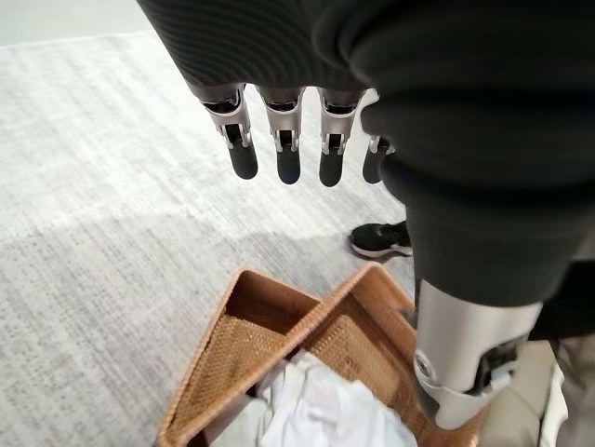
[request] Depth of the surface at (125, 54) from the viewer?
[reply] 33.9 in
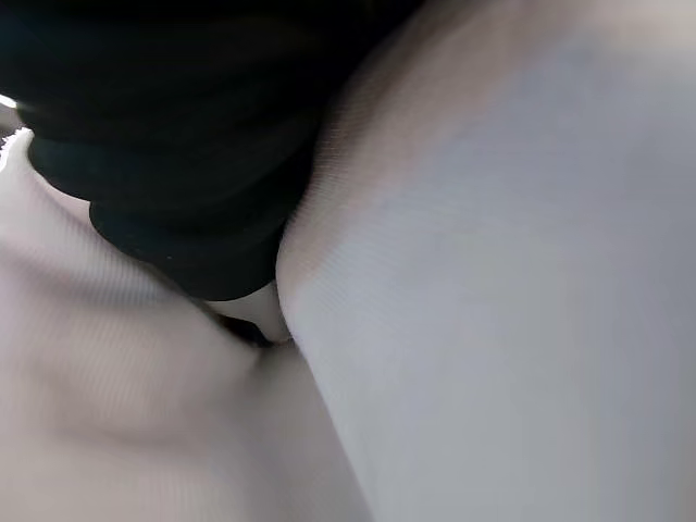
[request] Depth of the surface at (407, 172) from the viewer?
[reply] 3.5 in
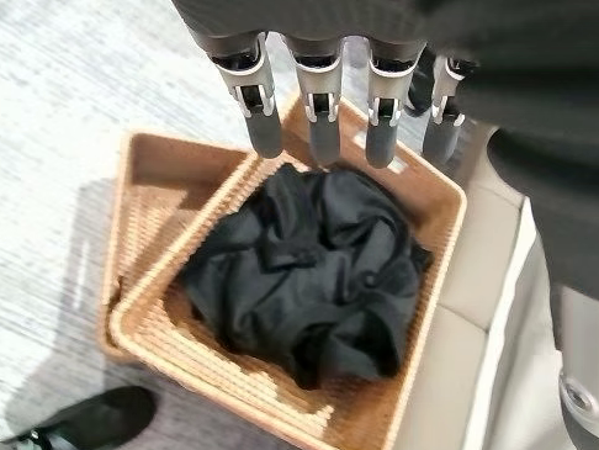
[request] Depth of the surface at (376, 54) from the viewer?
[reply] 4.9 in
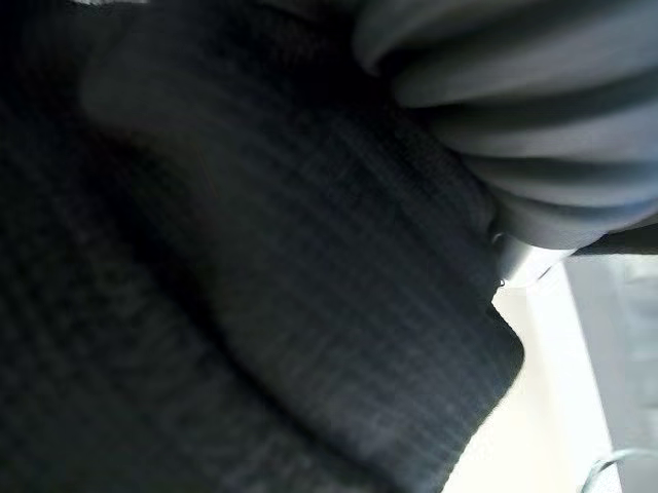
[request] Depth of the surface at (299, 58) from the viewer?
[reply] 2.1 in
